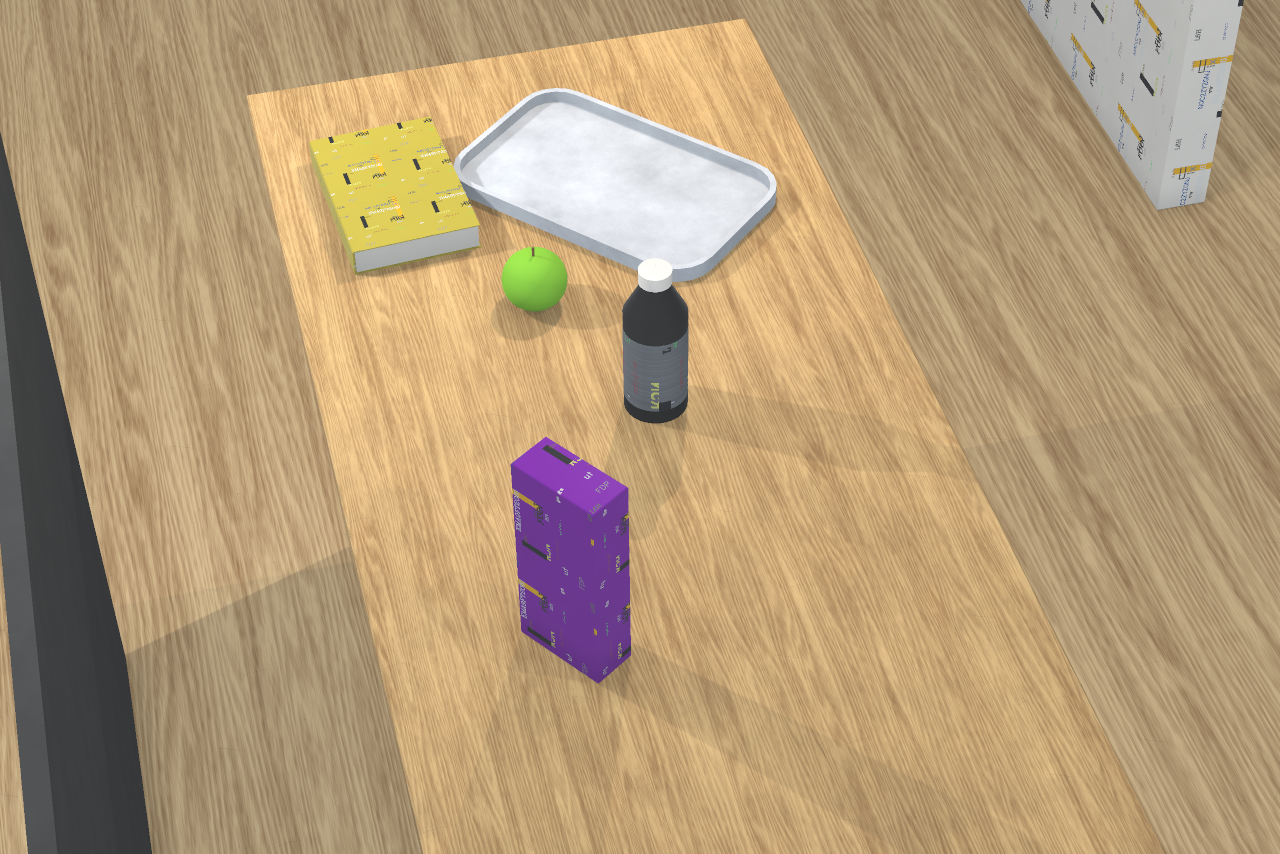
<question>What's the camera depth reading for the book @ 394,195?</question>
<answer>7.8 feet</answer>
<question>How far is the spot at pixel 717,168 from where the picture was taken?</question>
<answer>8.0 feet</answer>
<question>What is the Euclidean distance between the box @ 572,558 and the book @ 394,195?</question>
<answer>2.0 feet</answer>
<question>Need the closer of the tray @ 616,182 and the box @ 572,558 to the camera.</question>
<answer>the box</answer>
<question>What's the camera-distance offset of the spot at pixel 490,131 beyond the bottle @ 655,346?</question>
<answer>1.2 feet</answer>
<question>the camera and the spot at pixel 1137,324 more than 8.4 feet apart? (yes/no)</question>
<answer>yes</answer>
<question>Assess if the spot at pixel 1248,537 is at a larger distance from the camera than the spot at pixel 536,221. (yes/no)</question>
<answer>yes</answer>
<question>If I'm looking through this camera, how far away is the spot at pixel 575,38?</question>
<answer>13.4 feet</answer>
